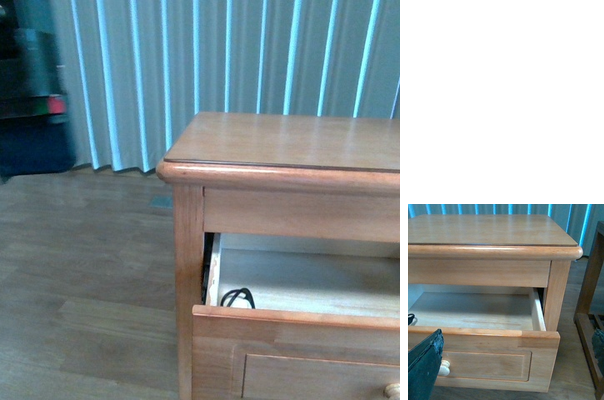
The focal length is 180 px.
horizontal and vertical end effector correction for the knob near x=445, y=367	9.7cm to the left / 18.3cm down.
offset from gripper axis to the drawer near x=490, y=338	2.2cm to the left / 12.8cm down.
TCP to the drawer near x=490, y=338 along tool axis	12.7cm.
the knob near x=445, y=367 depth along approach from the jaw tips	11.8cm.
